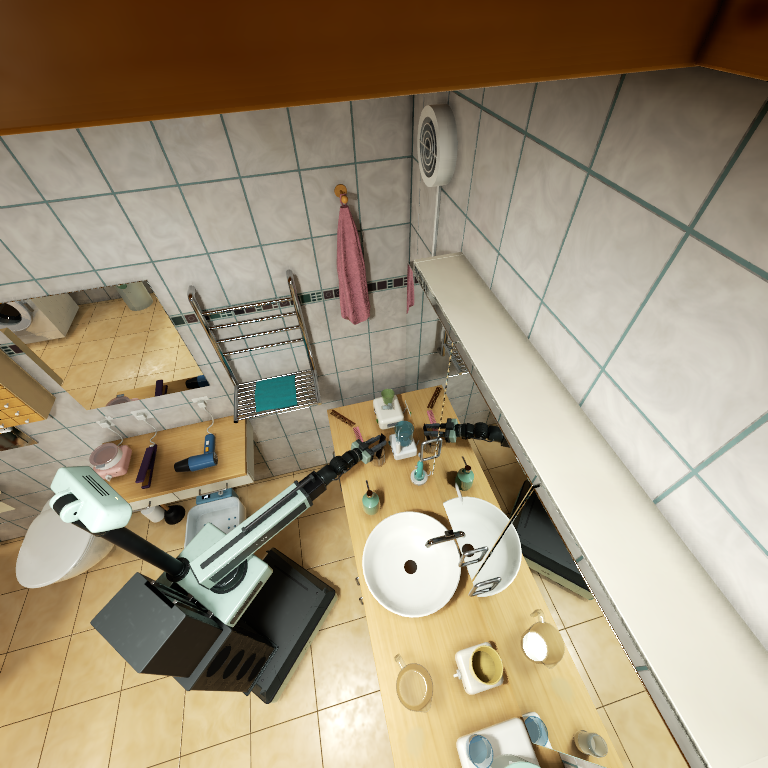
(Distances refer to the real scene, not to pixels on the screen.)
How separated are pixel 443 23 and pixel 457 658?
5.295 feet

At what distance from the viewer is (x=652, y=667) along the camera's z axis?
1.489ft

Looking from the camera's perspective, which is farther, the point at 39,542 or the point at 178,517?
the point at 178,517

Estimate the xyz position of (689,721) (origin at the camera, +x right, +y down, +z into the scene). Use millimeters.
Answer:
(353, 389, 421)

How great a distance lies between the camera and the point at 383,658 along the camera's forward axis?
1340 mm

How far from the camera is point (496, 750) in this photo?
3.724 ft

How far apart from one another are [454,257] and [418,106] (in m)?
0.553

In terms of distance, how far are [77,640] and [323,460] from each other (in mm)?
1722

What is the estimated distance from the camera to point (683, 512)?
538 millimetres

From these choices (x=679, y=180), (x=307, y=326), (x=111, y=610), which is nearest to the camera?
(x=679, y=180)

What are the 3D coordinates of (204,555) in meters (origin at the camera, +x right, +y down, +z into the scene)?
(-0.654, 0.625, 1.329)

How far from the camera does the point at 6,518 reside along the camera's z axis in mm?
2320

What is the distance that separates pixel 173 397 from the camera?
192.2 centimetres

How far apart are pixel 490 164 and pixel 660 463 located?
0.717 metres

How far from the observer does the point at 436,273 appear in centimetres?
103.0

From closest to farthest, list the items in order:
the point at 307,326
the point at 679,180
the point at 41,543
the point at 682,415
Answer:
the point at 679,180 < the point at 682,415 < the point at 307,326 < the point at 41,543

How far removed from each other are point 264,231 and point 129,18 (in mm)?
1232

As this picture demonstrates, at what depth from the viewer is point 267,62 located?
0.965 ft

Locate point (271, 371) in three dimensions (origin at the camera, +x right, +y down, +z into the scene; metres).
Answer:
(-0.604, -0.067, 1.959)

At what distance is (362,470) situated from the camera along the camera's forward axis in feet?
6.024

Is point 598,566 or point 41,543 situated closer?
point 598,566

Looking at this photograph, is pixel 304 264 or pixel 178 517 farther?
pixel 178 517

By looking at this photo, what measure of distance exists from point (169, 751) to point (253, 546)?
138.6 centimetres
